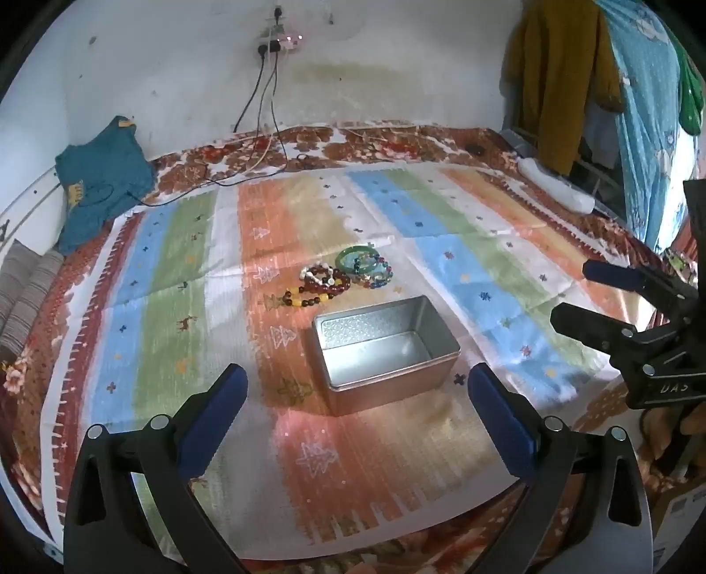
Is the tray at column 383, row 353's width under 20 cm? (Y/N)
Y
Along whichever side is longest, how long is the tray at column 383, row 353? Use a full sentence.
The estimated length of the tray at column 383, row 353 is 15.4 cm.
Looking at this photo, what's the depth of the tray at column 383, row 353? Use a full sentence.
Seen from the camera, the tray at column 383, row 353 lies at a depth of 33.1 cm.
